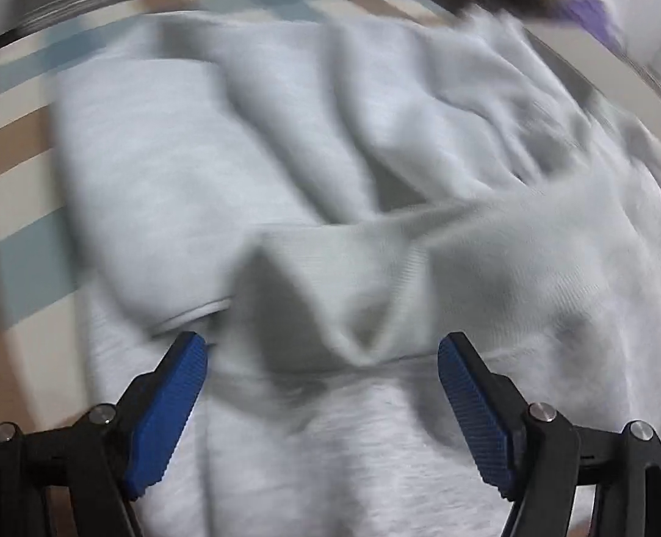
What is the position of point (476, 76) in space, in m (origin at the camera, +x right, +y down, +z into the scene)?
(0.139, -0.176, 0.302)

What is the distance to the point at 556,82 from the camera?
0.322 meters

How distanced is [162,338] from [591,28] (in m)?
1.412

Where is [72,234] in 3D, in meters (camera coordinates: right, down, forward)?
(-0.154, -0.017, 0.188)

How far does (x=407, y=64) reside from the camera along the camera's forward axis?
293 mm

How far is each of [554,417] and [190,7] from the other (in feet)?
1.472

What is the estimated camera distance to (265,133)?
0.237 meters

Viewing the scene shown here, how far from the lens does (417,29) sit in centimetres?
29.5

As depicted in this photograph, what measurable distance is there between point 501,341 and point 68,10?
126.9cm

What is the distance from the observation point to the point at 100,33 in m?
0.277

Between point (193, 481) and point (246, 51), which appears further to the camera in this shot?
point (246, 51)

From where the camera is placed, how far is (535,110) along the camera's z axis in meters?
0.293

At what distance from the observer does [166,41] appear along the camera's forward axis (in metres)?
0.260

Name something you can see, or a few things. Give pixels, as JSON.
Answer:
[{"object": "light grey sweatshirt", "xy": [333, 216]}]

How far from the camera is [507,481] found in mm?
67

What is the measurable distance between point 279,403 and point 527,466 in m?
0.120

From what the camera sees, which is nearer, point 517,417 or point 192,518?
point 517,417

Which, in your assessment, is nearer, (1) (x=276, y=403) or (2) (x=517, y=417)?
(2) (x=517, y=417)
